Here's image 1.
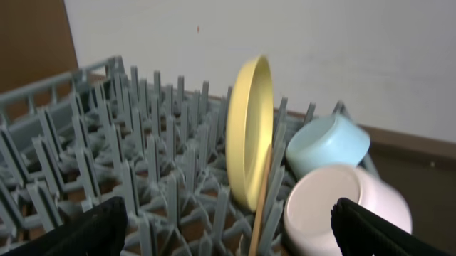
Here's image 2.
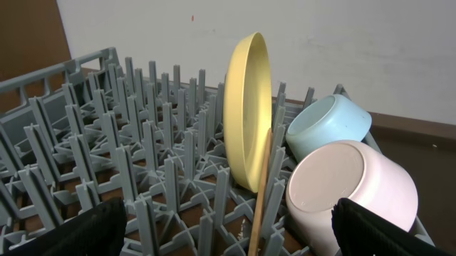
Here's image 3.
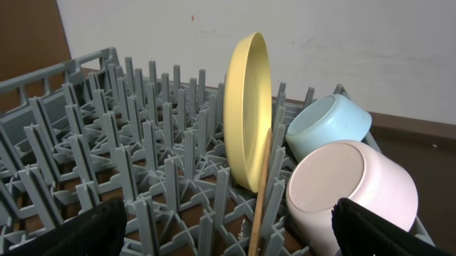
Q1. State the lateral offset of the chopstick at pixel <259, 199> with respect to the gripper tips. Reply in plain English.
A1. Looks like 3.3 cm right.

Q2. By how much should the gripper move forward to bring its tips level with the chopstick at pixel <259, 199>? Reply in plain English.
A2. That'd be 11.8 cm.

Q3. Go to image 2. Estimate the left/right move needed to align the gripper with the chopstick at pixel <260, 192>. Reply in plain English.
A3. Looks like 3.4 cm right.

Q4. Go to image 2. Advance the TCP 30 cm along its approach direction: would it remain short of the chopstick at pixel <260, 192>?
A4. nope

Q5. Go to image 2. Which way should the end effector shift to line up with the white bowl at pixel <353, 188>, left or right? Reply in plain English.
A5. Looks like right.

